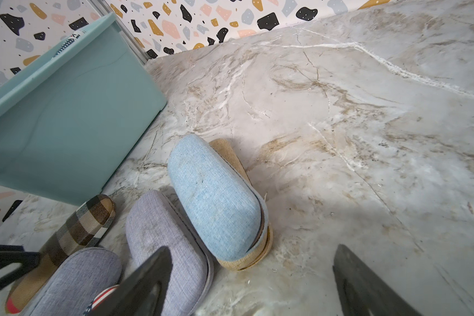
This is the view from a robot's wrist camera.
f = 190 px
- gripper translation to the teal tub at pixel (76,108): 11.1in to the left; 0.5in up; 8.9in forward.
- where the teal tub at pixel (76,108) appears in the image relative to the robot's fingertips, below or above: Above.
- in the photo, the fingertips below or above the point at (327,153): Below.
